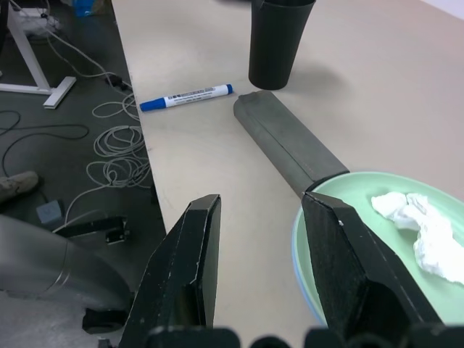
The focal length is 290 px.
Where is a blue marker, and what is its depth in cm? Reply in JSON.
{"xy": [177, 99], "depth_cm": 32.8}
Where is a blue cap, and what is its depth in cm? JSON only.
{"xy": [155, 104], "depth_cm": 32.0}
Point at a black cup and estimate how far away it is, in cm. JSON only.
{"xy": [278, 19], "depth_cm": 30.2}
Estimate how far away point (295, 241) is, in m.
0.20
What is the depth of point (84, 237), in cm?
91.9
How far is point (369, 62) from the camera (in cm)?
43.0
